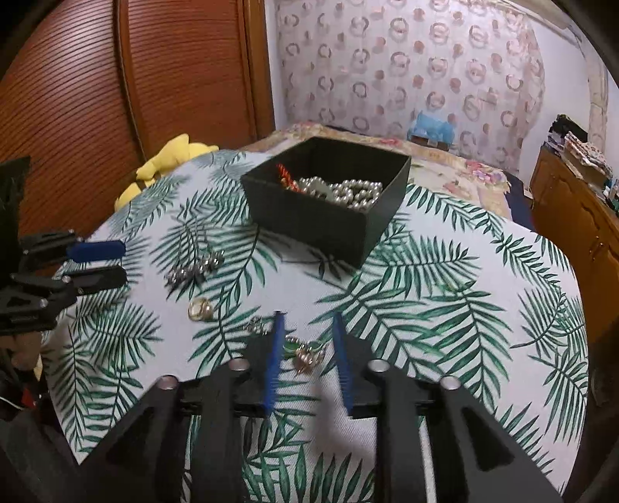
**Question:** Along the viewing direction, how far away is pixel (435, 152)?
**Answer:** 109.6 cm.

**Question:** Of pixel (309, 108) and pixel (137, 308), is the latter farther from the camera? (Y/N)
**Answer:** N.

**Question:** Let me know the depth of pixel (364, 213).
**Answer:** 15.6 cm.

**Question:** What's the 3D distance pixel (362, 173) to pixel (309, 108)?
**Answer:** 214.3 cm.

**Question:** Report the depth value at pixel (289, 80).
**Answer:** 178.5 cm.

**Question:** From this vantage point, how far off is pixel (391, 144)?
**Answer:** 117.2 cm.

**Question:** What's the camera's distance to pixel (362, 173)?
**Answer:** 26.4 cm.

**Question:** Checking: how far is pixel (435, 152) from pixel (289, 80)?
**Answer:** 157.3 cm.

